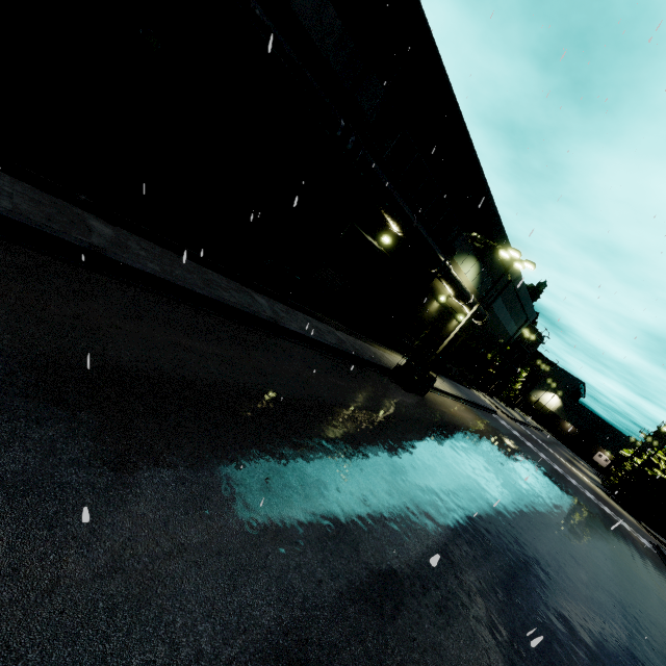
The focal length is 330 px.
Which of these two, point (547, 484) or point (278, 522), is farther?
point (547, 484)

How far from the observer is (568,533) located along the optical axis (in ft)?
42.5

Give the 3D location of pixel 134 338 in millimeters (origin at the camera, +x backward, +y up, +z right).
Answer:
(-5473, -94, -3258)

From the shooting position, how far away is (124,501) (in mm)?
3170

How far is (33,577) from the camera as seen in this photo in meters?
2.33

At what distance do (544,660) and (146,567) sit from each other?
6338 millimetres

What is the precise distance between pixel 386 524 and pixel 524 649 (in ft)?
8.86

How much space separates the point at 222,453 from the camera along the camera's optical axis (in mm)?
4539

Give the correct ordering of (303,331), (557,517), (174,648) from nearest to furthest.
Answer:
(174,648) < (303,331) < (557,517)

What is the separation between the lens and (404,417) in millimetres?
11805

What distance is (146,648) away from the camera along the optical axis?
94.3 inches

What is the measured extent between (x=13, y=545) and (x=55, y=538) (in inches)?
9.9

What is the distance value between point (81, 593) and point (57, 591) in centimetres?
15

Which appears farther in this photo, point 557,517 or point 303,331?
point 557,517

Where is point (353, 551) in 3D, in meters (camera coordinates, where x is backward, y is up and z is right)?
(-4.57, -2.99, 0.28)

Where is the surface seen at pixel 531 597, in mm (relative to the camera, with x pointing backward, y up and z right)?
(-6676, -5309, 3974)

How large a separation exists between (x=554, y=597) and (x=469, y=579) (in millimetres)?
3287

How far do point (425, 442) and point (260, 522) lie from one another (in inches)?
317

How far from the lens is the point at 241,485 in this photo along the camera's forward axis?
4281 millimetres

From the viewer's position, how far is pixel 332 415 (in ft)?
26.1

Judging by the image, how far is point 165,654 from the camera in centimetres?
244

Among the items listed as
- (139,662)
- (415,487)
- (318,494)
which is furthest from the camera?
(415,487)

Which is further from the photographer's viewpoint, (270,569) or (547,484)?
(547,484)
